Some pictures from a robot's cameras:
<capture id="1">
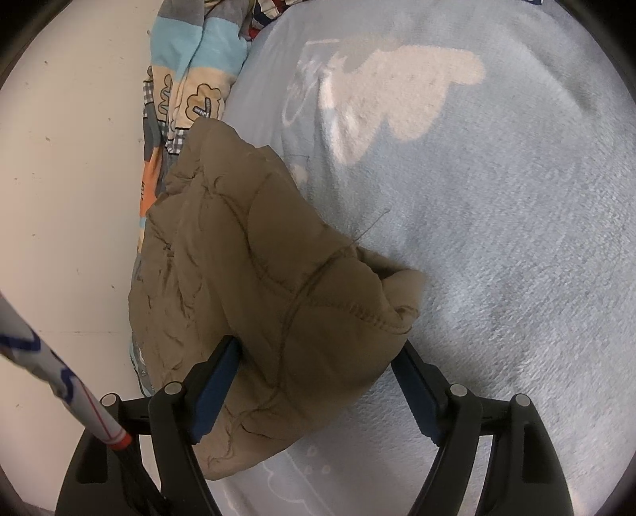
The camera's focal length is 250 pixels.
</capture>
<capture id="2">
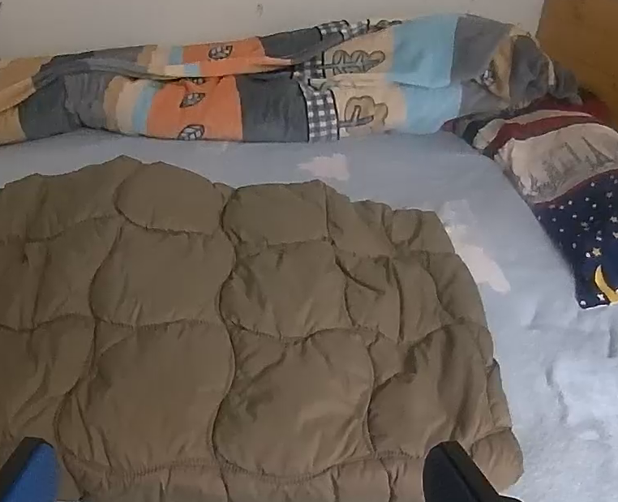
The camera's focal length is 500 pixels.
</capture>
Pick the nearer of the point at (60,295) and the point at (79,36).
point at (60,295)

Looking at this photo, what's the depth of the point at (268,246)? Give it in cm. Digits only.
40.6

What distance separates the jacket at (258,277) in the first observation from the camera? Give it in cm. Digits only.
10.7

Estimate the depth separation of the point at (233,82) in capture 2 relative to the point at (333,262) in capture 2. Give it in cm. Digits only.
50.3

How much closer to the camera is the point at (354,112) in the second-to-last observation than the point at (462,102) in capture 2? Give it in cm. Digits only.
78.3

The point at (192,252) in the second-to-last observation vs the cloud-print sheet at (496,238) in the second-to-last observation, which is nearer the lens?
cloud-print sheet at (496,238) in the second-to-last observation

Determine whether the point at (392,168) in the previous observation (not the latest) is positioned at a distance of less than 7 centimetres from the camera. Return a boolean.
false

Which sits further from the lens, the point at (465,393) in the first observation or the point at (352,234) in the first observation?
point at (352,234) in the first observation

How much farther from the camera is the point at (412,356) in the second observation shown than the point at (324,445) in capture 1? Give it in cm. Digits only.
18.5

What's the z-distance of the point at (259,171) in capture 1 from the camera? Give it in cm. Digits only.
12.3

